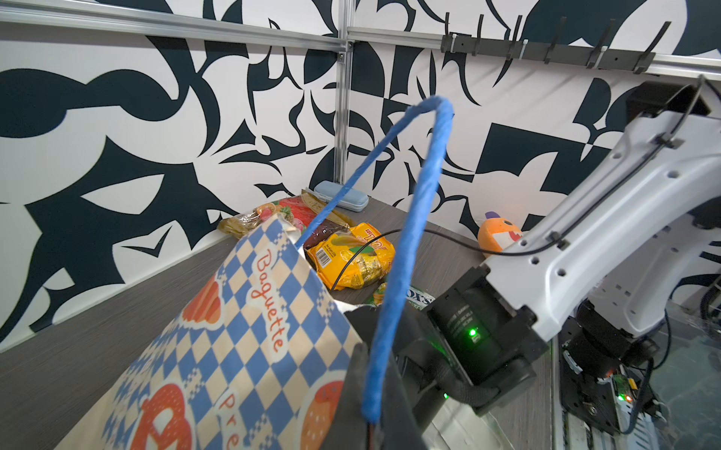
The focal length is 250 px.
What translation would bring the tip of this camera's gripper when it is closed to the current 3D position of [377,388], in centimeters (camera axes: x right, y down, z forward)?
(0.3, -0.8, -2.8)

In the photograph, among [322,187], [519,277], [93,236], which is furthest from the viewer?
[322,187]

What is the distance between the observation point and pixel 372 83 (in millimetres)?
786

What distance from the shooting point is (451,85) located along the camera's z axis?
0.670 metres

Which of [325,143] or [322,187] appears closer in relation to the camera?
[322,187]

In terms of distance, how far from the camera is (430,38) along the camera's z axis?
63.8cm

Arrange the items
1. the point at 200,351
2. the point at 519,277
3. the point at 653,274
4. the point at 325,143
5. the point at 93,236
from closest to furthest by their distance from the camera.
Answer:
the point at 200,351 < the point at 519,277 < the point at 653,274 < the point at 93,236 < the point at 325,143

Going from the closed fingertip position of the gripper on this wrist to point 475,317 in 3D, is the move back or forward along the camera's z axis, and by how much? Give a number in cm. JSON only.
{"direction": "forward", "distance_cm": 10.9}

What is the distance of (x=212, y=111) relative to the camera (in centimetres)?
53.7

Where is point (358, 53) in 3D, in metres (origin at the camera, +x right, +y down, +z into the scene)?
(-0.036, -0.465, 0.774)

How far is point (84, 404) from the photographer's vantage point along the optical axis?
324 millimetres

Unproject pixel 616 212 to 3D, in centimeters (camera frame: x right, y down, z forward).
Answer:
(17.0, -0.1, 17.4)

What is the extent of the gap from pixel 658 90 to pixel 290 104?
0.702 metres

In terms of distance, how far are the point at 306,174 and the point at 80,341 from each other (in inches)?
23.59

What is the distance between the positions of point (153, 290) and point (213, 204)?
20.4 centimetres

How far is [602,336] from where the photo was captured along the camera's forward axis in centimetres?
38.2

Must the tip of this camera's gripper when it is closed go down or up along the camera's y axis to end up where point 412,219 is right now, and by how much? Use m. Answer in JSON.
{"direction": "up", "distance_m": 0.050}

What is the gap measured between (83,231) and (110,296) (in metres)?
0.129

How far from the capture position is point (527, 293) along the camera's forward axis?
0.187 metres

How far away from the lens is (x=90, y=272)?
44.6 cm

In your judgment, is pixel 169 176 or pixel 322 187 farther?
pixel 322 187

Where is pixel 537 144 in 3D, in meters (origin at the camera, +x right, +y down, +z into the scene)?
(0.411, -0.162, 0.619)

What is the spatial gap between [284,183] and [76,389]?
0.551m

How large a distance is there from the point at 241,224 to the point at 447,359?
0.534m

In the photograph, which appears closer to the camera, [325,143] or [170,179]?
[170,179]

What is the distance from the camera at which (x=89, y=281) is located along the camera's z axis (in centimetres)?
44.7

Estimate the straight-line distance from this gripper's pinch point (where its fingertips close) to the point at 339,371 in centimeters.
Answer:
1.5
